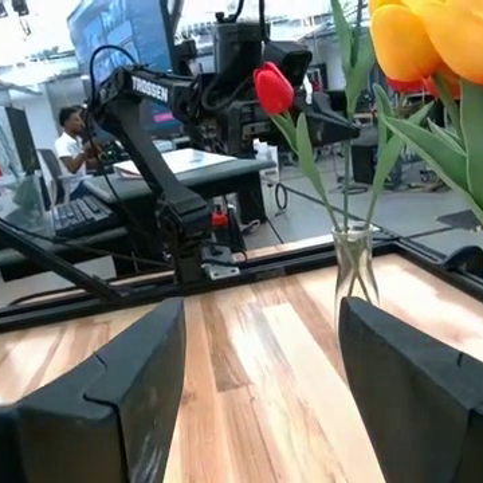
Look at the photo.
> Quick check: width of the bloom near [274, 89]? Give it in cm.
3.2
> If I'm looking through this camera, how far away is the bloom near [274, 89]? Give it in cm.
43.2
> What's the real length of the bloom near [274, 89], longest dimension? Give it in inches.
2.0
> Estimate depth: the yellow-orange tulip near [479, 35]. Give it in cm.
15.6
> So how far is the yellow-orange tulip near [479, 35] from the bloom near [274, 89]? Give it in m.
0.289
